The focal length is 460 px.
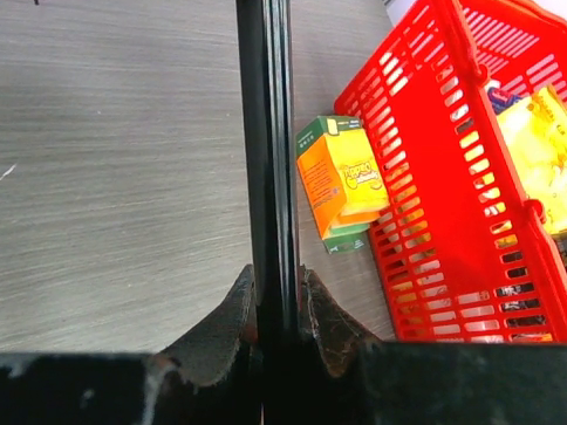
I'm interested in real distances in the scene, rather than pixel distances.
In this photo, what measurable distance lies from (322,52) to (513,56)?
28.9cm

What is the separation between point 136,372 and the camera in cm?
3.5

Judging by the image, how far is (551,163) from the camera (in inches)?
21.54

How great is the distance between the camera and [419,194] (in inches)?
20.89

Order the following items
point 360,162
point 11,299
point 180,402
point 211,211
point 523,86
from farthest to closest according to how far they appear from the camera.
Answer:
point 523,86 → point 360,162 → point 211,211 → point 11,299 → point 180,402

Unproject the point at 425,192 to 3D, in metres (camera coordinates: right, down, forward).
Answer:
(0.163, -0.023, 0.523)

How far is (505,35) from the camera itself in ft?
2.079

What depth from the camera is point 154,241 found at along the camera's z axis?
0.459 metres

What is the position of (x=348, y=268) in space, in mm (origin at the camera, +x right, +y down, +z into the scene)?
(83, 72, 583)

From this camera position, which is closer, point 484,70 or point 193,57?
point 484,70

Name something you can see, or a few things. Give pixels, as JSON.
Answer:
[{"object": "shaft", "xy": [265, 116]}]

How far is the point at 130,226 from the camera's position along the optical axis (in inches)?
17.83

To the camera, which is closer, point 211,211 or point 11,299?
point 11,299

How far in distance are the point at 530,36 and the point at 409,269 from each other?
1.285 ft

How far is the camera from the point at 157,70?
1.763 ft

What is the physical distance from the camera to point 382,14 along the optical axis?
859 mm

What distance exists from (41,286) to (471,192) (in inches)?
16.34

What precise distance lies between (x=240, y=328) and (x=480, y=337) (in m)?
0.449
